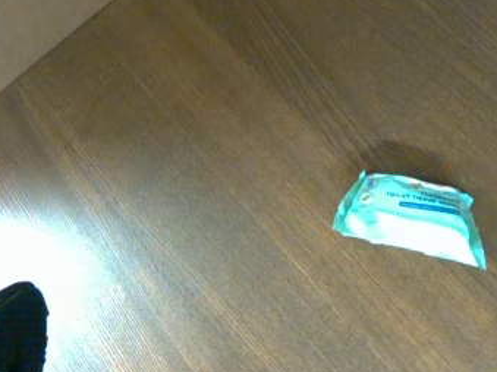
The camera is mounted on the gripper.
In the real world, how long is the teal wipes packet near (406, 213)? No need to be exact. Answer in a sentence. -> It's about 112 mm long.
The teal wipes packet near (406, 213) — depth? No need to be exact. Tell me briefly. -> Maybe 388 mm.
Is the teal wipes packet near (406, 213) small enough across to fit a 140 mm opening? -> Yep
